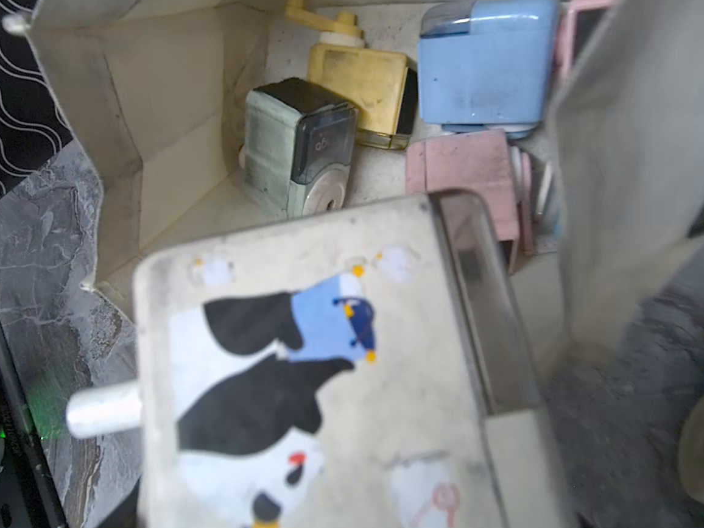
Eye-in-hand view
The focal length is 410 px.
How much is the width of the light blue plastic sharpener at (486, 43)? [cm] Leave out the unit.

8

how far is it the yellow sharpener at (372, 78) to the penguin sticker at (259, 350)
[cm] Leave out the unit.

24

Can you see whether the light blue plastic sharpener at (486, 43) or the penguin sticker at (259, 350) is farther from the camera?

light blue plastic sharpener

